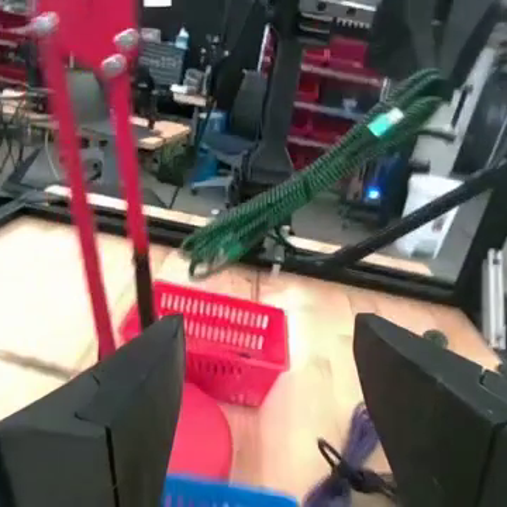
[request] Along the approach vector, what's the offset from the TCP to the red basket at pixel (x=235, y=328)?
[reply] 33.4 cm
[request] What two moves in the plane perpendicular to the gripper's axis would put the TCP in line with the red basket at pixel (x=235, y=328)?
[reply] left: 0.7 cm; down: 18.1 cm
